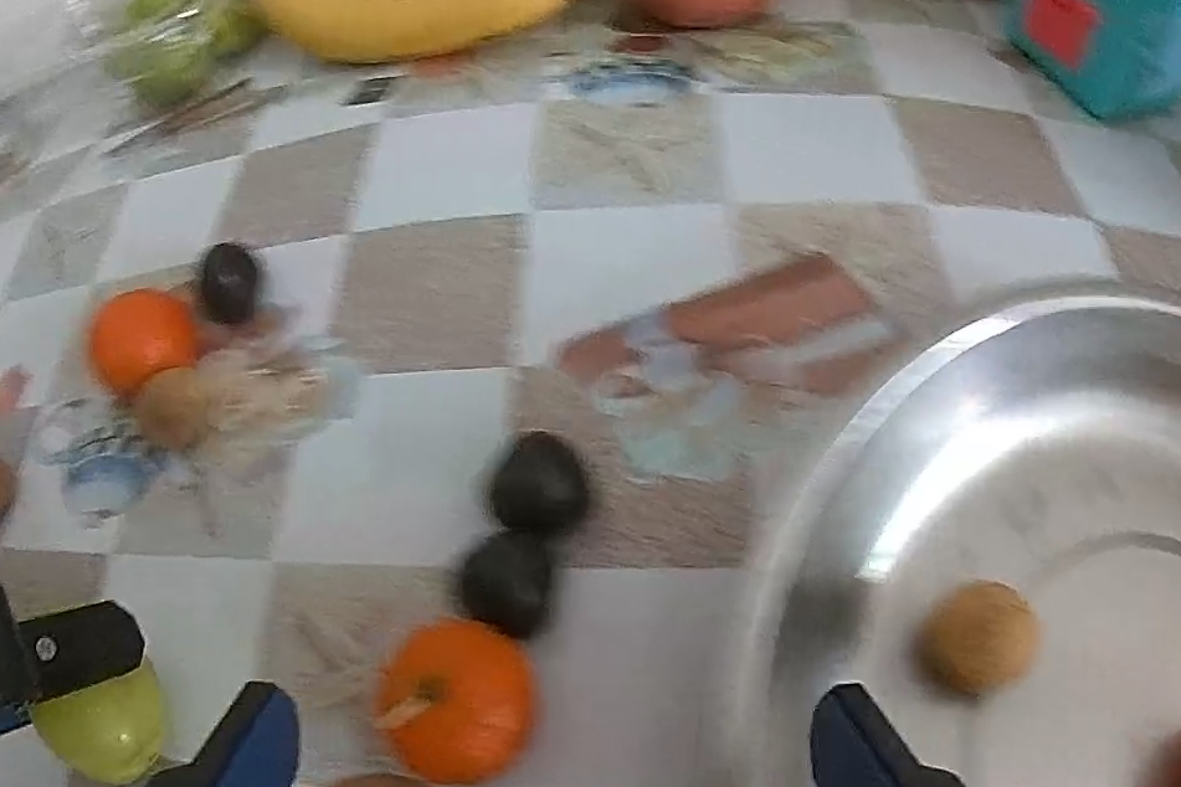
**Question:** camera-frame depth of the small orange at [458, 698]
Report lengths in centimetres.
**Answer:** Roughly 15.5 cm.

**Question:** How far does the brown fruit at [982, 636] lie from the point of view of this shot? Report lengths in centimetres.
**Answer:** I'd estimate 14.5 cm.

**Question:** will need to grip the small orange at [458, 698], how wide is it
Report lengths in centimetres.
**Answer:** I'd say 3.4 cm.

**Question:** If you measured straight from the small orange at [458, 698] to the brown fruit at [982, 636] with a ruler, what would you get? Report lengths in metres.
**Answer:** Somewhere around 0.115 m.

